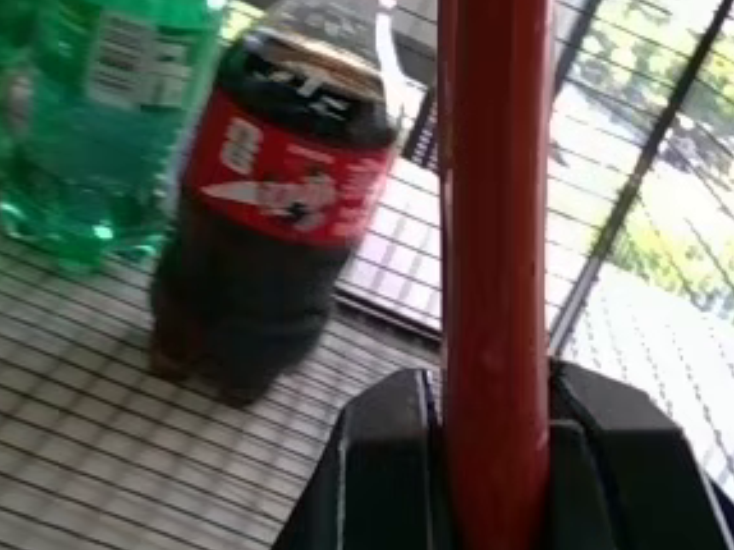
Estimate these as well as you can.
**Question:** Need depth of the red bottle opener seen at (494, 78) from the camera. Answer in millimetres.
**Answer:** 70 mm

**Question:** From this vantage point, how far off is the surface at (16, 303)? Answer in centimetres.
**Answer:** 33.5 cm

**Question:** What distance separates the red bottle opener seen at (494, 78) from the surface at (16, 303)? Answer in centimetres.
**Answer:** 29.4 cm

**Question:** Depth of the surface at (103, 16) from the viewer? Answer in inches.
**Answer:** 12.6 in

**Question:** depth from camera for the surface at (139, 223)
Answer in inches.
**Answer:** 14.2 in

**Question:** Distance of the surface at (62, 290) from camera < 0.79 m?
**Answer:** Yep

